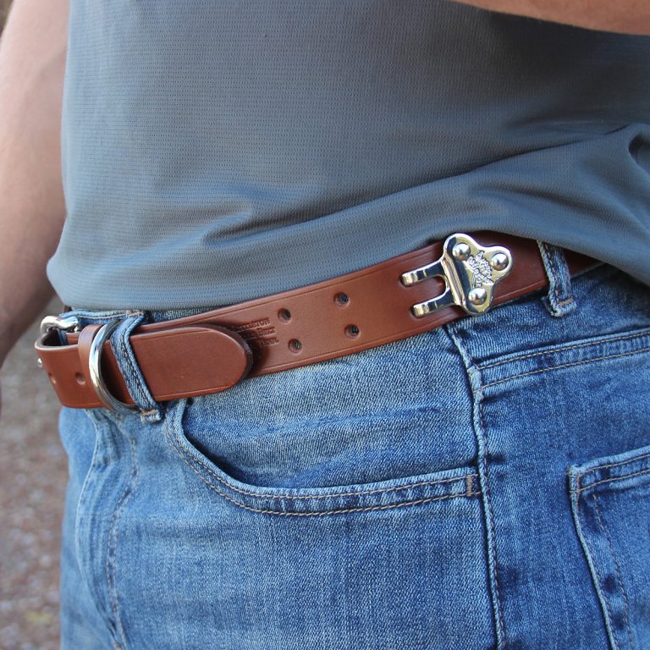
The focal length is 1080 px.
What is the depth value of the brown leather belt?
59.3 cm
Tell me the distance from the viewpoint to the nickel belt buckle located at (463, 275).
56.9 cm
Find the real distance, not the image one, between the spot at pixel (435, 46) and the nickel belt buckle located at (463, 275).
12.2 cm
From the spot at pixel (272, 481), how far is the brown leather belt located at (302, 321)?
9.2 cm
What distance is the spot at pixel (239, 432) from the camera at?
61.4 cm
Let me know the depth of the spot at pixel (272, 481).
60.4 cm
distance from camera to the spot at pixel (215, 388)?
61.3 cm
